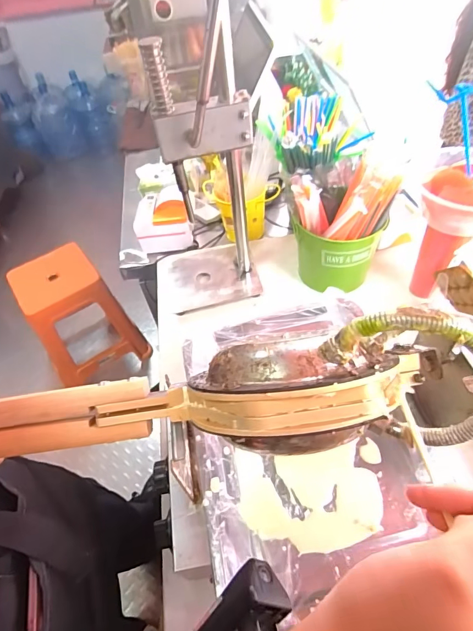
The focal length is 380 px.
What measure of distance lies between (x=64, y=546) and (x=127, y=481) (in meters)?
1.006

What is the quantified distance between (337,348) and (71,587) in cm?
36.7

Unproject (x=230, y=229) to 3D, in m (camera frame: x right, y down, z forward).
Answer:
(-0.014, -0.193, 0.849)

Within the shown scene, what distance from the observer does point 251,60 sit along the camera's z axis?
3.323 feet

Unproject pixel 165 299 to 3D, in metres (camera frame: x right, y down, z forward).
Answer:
(-0.139, -0.032, 0.746)

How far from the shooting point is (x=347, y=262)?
0.647 m

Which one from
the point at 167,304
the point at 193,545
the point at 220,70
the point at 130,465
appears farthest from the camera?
the point at 130,465

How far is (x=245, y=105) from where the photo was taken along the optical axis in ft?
1.691

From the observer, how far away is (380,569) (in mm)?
162

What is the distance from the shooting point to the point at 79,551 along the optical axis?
409mm

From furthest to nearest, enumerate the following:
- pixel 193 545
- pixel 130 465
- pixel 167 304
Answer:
pixel 130 465 > pixel 167 304 > pixel 193 545

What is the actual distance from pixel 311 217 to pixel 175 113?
0.248 meters

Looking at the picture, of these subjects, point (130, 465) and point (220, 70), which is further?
point (130, 465)

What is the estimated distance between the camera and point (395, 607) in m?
0.152

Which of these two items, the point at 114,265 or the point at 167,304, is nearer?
the point at 167,304

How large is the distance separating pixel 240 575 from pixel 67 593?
0.249 meters

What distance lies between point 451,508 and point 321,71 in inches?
43.52

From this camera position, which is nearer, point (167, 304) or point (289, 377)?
point (289, 377)

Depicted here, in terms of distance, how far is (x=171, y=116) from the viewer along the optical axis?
1.670 ft

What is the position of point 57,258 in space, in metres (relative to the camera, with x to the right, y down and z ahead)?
(-0.654, -0.208, 1.386)

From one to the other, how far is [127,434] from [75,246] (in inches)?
48.94

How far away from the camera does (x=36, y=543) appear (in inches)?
13.80

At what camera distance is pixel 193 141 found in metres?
0.507
